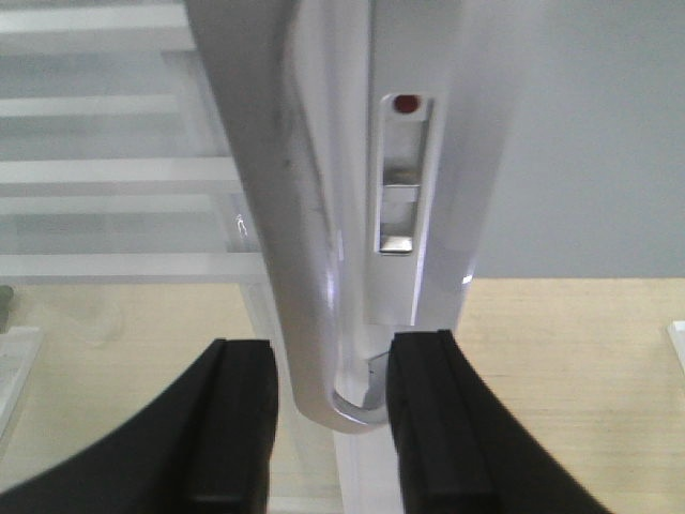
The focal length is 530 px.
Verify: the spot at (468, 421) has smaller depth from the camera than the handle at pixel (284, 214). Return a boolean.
true
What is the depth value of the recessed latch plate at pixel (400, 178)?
around 15.1 cm
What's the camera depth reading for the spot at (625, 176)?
around 136.1 cm
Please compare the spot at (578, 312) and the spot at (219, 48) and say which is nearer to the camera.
the spot at (219, 48)
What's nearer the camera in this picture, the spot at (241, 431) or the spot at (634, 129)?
the spot at (241, 431)
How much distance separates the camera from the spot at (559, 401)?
around 106.7 cm
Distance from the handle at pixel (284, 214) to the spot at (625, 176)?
around 144.9 cm
